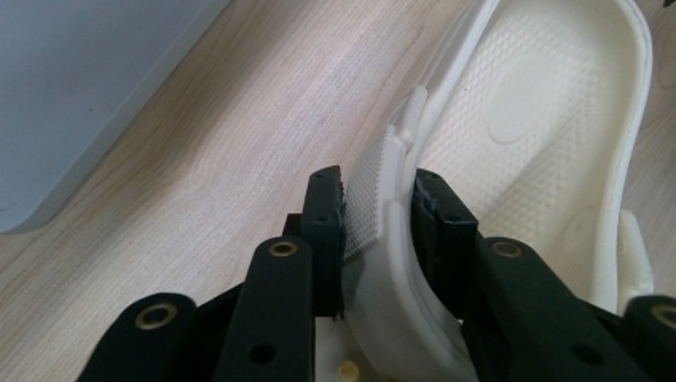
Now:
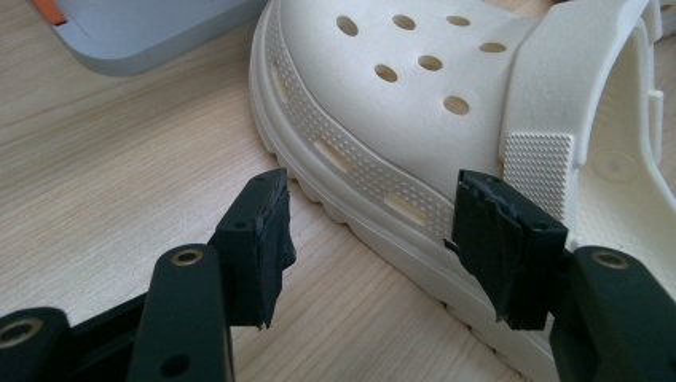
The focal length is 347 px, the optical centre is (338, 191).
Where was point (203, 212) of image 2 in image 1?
hidden
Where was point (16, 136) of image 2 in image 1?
out of view
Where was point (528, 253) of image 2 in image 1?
on the gripper
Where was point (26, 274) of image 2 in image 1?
out of view
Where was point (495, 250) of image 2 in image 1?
on the gripper
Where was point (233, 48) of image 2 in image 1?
[135, 154]
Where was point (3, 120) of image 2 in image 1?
out of view
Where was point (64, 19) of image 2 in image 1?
out of view
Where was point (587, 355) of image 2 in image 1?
on the gripper
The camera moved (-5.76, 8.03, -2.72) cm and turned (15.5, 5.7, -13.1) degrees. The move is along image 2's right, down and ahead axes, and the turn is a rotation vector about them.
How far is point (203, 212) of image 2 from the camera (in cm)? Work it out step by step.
Same point in image 1: hidden, so can't triangulate
Depth by eye ≈ 15.4 cm
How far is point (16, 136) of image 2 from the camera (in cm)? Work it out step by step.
Same point in image 1: out of view, so can't triangulate
Depth by eye ≈ 14.8 cm
